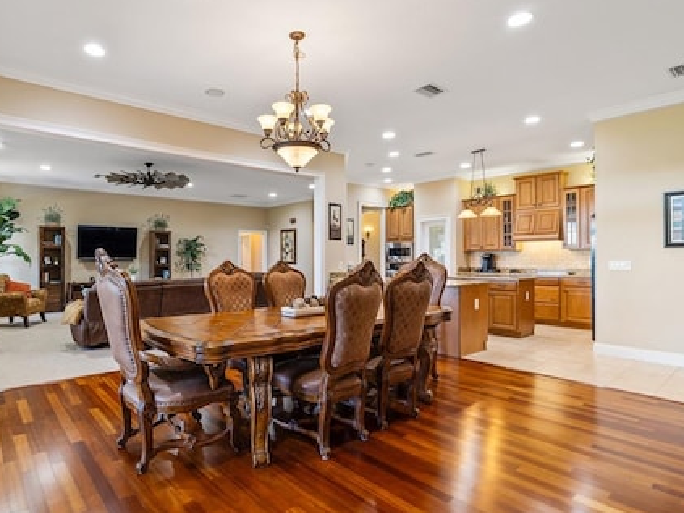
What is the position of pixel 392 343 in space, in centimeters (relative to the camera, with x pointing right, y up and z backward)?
(31, -58, -285)

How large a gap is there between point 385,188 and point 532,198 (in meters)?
3.12

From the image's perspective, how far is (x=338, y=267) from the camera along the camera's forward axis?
6.33 meters

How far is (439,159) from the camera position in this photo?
737 cm

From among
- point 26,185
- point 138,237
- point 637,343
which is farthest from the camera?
point 138,237

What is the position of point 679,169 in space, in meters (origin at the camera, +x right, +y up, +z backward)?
(3.46, 0.91, -4.90)

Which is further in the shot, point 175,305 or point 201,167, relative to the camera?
point 201,167

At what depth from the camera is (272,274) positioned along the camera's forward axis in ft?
12.9

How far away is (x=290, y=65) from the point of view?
3.56 meters

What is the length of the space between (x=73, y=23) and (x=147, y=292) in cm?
339

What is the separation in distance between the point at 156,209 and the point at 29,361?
634 centimetres

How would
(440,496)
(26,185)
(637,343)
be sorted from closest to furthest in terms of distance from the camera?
(440,496)
(637,343)
(26,185)

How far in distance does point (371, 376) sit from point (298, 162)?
5.64 feet

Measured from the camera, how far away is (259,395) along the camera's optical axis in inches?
92.1

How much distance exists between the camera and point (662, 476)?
2.48 meters

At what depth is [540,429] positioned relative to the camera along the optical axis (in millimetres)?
3026

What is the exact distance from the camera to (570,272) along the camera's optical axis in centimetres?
771

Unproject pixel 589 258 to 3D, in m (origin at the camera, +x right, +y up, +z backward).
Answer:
(4.11, -0.02, -7.75)

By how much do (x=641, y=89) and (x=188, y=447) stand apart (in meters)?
5.27

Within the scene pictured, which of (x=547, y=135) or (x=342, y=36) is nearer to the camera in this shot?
(x=342, y=36)

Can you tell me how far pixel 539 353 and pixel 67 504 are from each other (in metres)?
5.12

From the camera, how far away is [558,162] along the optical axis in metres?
7.73

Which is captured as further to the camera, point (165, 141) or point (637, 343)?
point (637, 343)
